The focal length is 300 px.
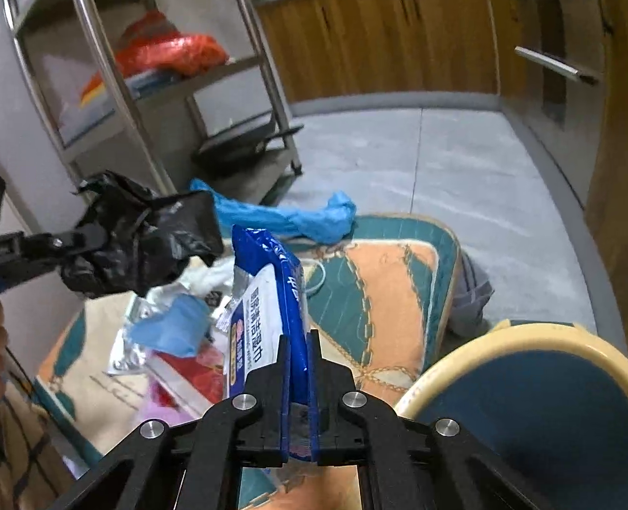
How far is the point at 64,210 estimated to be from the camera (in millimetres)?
581

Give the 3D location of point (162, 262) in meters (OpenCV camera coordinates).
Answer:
(-0.087, 0.004, 0.158)

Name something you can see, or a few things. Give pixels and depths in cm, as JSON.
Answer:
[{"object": "blue-and-white wet-wipe packet", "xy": [271, 298], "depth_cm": 13.7}]

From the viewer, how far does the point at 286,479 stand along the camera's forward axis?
172mm

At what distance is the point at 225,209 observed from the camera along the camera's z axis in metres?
0.345

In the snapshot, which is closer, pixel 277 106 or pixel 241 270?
pixel 241 270

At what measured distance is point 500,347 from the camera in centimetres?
18.3

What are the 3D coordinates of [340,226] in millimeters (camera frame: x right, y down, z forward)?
(30, -33, 341)

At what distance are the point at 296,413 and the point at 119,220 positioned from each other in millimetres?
159

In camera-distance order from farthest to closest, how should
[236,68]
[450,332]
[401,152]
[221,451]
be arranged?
[401,152] > [236,68] > [450,332] > [221,451]

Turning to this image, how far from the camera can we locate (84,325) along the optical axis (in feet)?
1.174

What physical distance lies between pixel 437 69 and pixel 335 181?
935 millimetres

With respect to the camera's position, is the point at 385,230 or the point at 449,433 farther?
the point at 385,230

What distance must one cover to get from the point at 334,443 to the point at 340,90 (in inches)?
68.14

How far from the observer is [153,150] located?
0.465 metres

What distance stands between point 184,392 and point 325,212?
24.4 cm

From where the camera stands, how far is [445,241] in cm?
34.2

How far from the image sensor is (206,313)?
0.803ft
